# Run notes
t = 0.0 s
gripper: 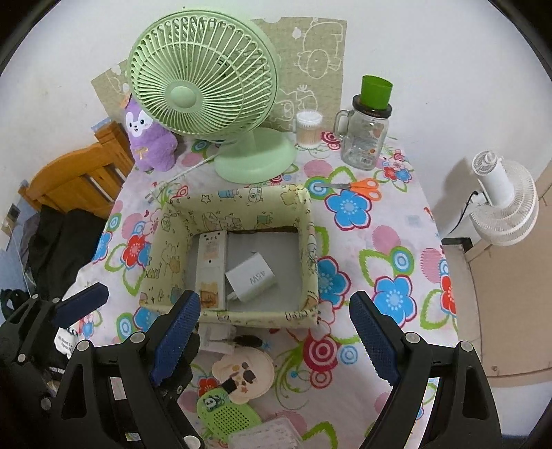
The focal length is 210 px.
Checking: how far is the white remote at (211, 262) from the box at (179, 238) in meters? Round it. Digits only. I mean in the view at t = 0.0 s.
0.06

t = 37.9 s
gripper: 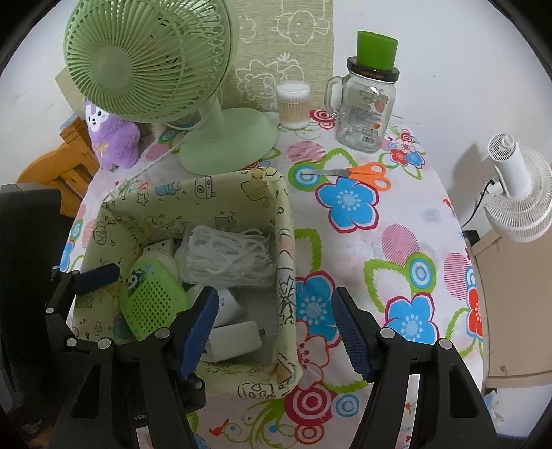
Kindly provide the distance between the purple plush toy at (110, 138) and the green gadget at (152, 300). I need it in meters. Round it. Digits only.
0.34

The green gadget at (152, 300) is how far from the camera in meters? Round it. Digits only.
0.17

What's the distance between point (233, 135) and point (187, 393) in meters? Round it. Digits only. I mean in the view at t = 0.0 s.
0.39

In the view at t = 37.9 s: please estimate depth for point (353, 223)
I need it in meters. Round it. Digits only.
0.24

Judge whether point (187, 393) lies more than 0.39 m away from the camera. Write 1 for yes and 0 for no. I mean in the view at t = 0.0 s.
0

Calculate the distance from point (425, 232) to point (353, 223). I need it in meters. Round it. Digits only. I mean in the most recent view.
0.10

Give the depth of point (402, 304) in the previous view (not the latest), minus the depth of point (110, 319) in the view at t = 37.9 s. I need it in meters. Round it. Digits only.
0.10

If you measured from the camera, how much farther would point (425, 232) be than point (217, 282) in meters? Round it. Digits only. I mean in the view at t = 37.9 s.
0.05

